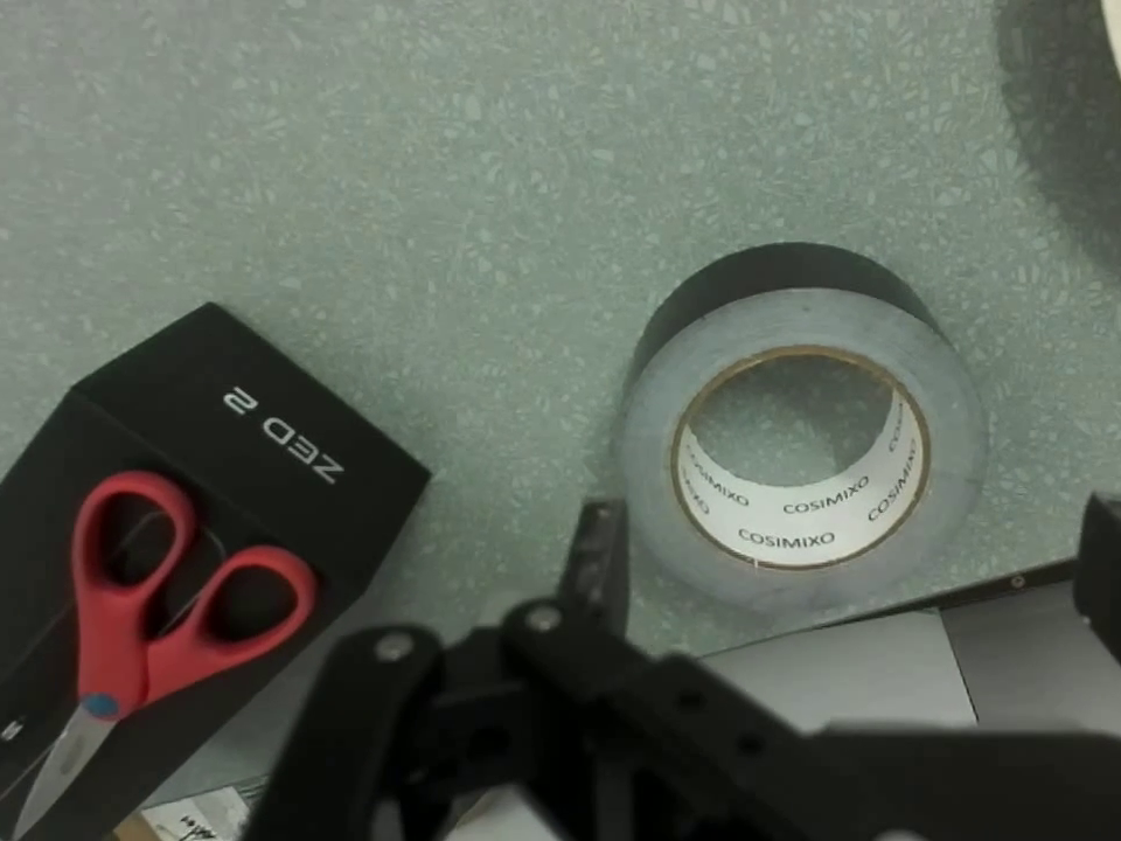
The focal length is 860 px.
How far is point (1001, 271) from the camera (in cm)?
29.2
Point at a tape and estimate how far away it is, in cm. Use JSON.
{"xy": [787, 550], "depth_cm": 29.7}
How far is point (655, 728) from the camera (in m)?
0.09
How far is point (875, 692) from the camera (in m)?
0.76
